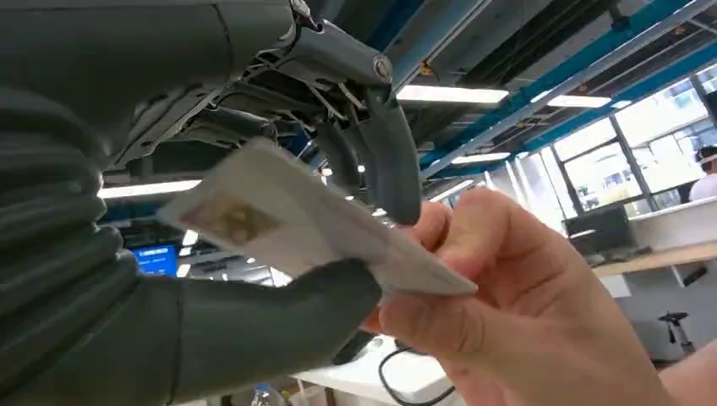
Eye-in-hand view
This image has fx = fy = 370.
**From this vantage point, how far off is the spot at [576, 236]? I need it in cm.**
239.0 cm, roughly.

